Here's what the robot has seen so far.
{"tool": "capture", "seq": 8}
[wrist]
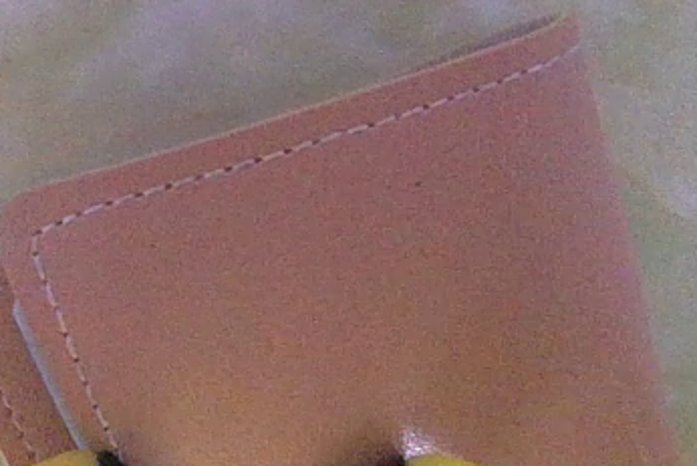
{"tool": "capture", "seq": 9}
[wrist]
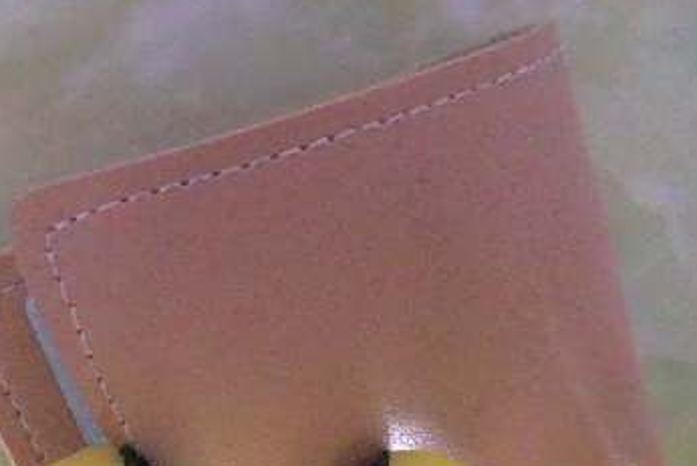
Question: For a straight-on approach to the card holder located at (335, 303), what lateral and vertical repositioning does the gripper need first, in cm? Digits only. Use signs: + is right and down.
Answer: [0.8, -2.1]

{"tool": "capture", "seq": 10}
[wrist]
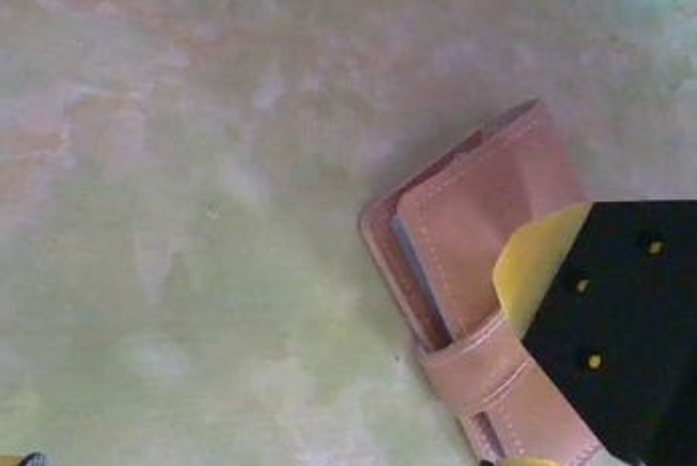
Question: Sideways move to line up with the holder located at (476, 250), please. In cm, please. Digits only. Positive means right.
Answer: 6.2

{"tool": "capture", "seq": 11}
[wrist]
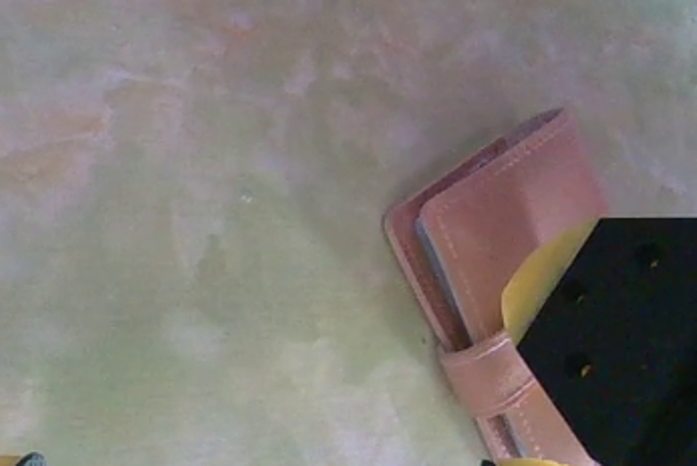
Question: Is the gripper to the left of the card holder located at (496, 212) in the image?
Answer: Yes

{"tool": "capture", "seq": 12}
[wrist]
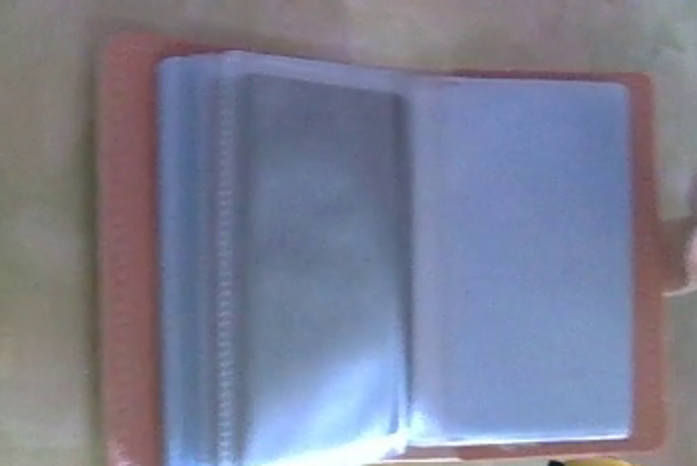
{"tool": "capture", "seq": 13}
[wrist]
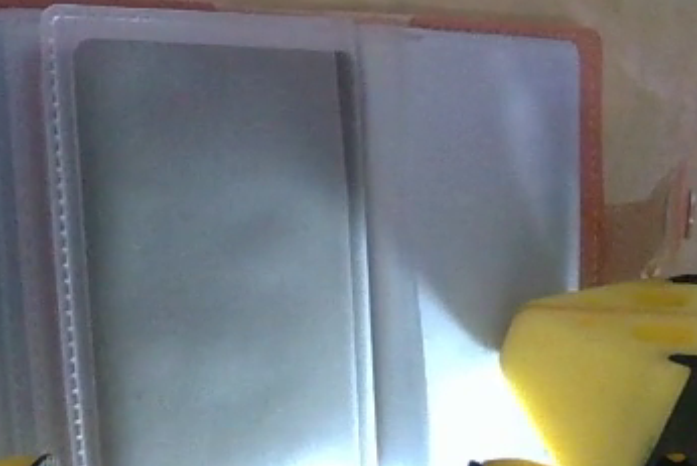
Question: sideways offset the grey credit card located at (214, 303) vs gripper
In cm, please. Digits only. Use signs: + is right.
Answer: -0.8

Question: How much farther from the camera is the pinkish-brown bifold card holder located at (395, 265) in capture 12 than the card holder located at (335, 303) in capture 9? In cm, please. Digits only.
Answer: 11.4

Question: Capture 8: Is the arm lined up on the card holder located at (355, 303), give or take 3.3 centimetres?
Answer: Yes

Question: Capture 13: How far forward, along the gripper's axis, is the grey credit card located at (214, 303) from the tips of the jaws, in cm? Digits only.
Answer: 2.8

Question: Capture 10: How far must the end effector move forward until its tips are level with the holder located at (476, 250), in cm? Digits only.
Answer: 12.9

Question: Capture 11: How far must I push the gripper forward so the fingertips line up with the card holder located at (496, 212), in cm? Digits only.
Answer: 14.2

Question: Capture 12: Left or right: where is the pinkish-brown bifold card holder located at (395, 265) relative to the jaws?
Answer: right

